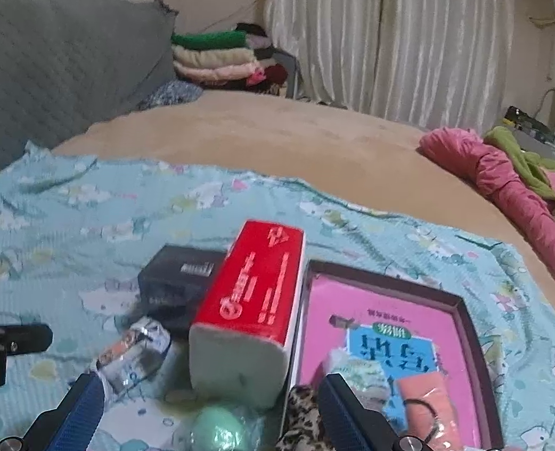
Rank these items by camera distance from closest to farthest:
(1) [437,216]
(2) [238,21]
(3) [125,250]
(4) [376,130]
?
(3) [125,250] → (1) [437,216] → (4) [376,130] → (2) [238,21]

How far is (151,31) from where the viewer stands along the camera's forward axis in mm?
1428

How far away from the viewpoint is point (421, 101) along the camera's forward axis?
2.642 metres

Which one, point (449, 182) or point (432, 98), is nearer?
point (449, 182)

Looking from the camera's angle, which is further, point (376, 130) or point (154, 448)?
point (376, 130)

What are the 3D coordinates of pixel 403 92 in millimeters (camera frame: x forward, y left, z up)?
(2618, -1152, 1205)

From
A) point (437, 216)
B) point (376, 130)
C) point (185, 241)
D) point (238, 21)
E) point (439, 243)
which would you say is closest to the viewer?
point (185, 241)

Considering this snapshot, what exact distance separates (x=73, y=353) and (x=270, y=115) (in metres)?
1.194

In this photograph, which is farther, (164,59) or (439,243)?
(164,59)

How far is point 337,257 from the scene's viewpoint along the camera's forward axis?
48.6cm

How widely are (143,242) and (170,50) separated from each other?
1628 mm

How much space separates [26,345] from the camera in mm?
136

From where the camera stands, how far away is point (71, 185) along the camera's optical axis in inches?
22.59

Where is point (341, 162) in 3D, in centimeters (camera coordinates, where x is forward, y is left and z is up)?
(87.2, -17.6, 17.2)

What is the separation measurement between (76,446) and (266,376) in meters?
0.180

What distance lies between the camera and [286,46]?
8.193 ft

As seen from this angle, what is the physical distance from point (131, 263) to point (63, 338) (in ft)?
0.487

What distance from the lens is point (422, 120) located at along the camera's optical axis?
2721 mm

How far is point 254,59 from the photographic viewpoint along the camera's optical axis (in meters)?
1.923

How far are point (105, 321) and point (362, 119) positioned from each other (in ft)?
5.153

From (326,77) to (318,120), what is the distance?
62.02 inches

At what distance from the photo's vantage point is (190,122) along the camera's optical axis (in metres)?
1.047

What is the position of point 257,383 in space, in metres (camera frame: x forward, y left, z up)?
(0.238, 0.013, -0.124)
